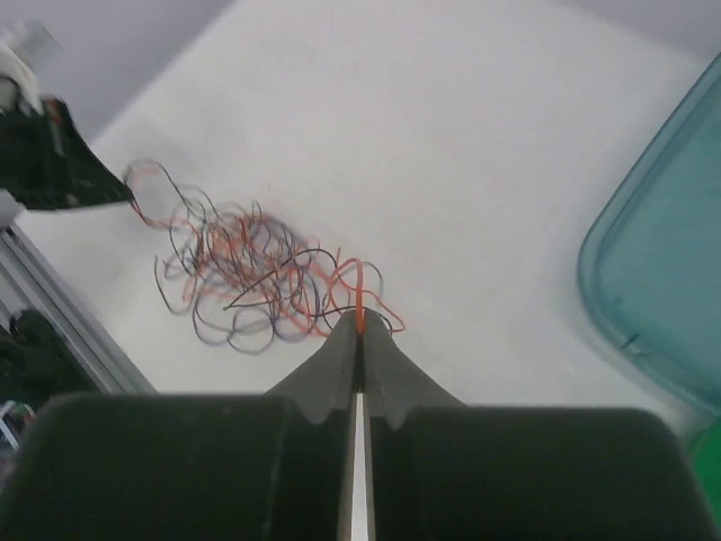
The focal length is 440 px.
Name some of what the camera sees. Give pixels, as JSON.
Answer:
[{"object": "orange strand", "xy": [361, 291]}]

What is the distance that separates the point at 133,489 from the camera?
0.029 meters

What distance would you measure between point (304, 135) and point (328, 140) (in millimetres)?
35

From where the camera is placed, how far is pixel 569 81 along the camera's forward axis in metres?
0.528

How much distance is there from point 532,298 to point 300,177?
1.021ft

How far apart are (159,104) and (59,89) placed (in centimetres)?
15.3

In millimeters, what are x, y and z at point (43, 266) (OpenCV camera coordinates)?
(-439, -4, 590)

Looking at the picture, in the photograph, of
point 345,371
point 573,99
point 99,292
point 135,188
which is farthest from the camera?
point 135,188

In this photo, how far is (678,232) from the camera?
44.2 centimetres

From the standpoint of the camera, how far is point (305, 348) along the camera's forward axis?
1.580ft

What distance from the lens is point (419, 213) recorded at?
508 millimetres

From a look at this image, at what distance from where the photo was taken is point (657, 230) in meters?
0.446

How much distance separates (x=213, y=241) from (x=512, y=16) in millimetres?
485

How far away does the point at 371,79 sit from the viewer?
585 millimetres

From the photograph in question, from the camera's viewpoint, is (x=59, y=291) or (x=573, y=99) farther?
(x=59, y=291)

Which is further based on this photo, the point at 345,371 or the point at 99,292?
the point at 99,292

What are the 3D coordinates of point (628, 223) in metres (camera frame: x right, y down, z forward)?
(0.271, -0.048, 0.451)

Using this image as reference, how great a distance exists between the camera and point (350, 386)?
0.087 m
